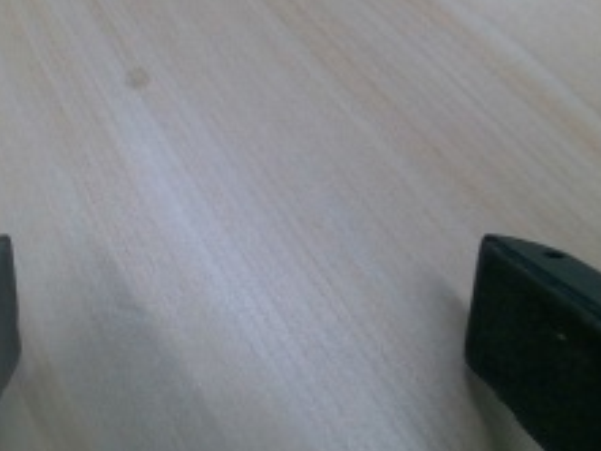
<question>What's the camera's distance to point (335, 91) in inches? Round it. Return JSON.</question>
<answer>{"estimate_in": 5}</answer>
<question>the camera and point (210, 31) less than 3in apart? Return JSON.</question>
<answer>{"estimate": false}</answer>
<question>What distance separates point (235, 210) from the camera in inches? Round it. Return JSON.</question>
<answer>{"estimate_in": 5}</answer>
<question>How far is point (596, 175) from me, looking through this camera in inches? Round it. Return JSON.</question>
<answer>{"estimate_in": 5}</answer>
<question>Which is closer to where the photo was taken from, point (314, 107) or point (539, 340)? Return JSON.</question>
<answer>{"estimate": "point (539, 340)"}</answer>
<question>If I drew a straight line from point (335, 91) to point (539, 340), how long would it be in inches? Round it. Return JSON.</question>
<answer>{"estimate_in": 3}</answer>
<question>How far is point (270, 351) from where the picture was taken in inches? Round it. Return JSON.</question>
<answer>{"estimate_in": 4}</answer>
